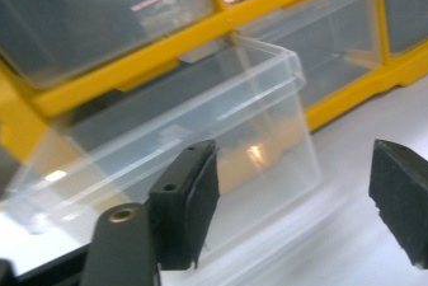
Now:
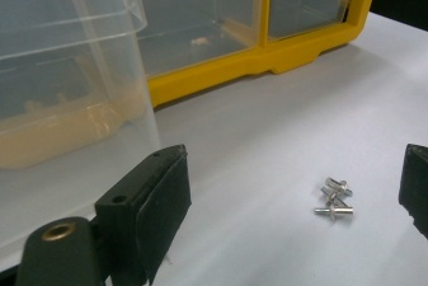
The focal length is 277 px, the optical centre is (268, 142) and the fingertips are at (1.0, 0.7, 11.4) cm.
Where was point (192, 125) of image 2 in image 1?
[334, 146]
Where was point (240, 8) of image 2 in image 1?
[358, 36]
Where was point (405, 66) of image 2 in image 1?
out of view
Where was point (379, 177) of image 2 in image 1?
out of view
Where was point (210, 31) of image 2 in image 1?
[334, 64]
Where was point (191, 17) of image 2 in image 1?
[317, 58]
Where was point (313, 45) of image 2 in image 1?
out of view
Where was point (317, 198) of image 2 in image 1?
out of view
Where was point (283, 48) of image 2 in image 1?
[408, 60]
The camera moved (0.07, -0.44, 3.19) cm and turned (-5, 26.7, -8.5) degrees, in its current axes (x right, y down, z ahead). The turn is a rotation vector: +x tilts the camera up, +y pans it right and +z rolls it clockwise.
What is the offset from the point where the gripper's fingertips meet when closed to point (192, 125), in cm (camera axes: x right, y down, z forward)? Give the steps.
Match in image 1: (334, 146)
Lens distortion: small, but the shift is too small to rely on once the turn is undone
Depth by eye ≈ 18.9 cm
Right of the camera = (x - centre x) * depth / focal length = (192 - 268) * 18.9 / 277 = -5.2 cm
Down from the camera = (y - centre y) * depth / focal length = (125 - 142) * 18.9 / 277 = -1.2 cm
From the fingertips = (right, down, depth) - fingertips = (-5.2, -1.2, 18.9) - (1.0, 0.7, 11.4) = (-6.2, -1.9, 7.5) cm
Between the fingers? no
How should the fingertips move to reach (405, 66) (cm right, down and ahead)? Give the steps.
Match in image 1: out of view, so can't triangulate
Depth by eye ≈ 28.3 cm
Right of the camera ≈ 14.2 cm
Down from the camera ≈ -7.8 cm
From the fingertips = (right, down, depth) - fingertips = (14.2, -7.8, 28.3) - (1.0, 0.7, 11.4) = (13.2, -8.5, 16.9) cm
Between the fingers? no
